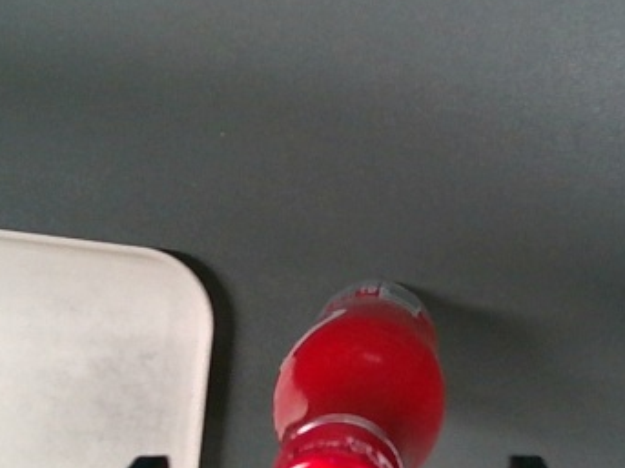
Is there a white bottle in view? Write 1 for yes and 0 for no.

0

Please compute the straight-line distance between point 194,17 and point 46,437. [centimeters] Tell me briefly.

About 20.2 cm, straight-line.

